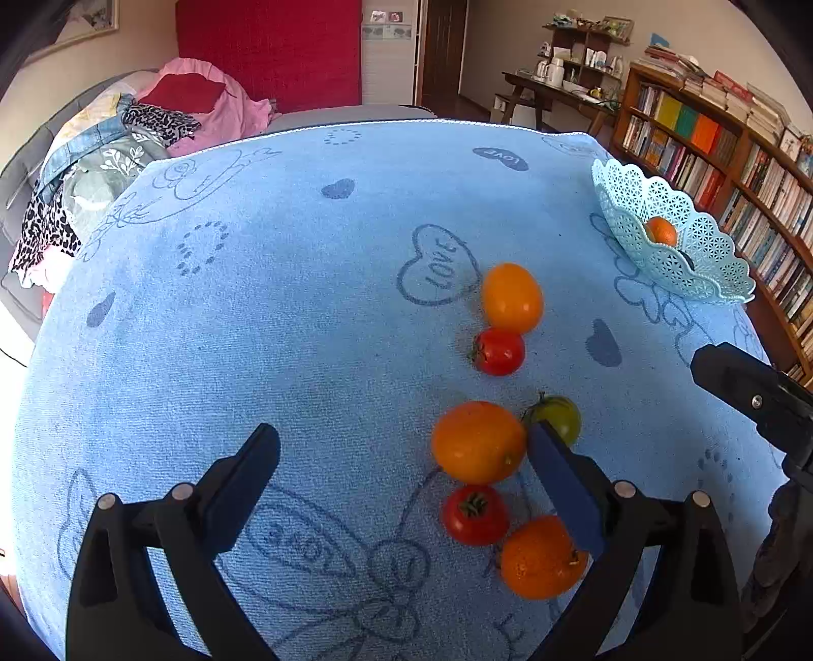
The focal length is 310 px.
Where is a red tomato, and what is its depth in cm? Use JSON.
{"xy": [498, 351], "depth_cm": 15.2}
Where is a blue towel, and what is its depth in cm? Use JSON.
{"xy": [285, 305], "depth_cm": 18.0}
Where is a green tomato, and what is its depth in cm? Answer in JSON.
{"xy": [558, 416], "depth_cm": 12.6}
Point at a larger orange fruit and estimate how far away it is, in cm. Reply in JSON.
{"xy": [478, 441], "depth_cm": 10.9}
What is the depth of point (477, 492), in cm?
10.7
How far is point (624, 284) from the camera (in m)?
0.214
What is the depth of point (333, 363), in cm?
16.2
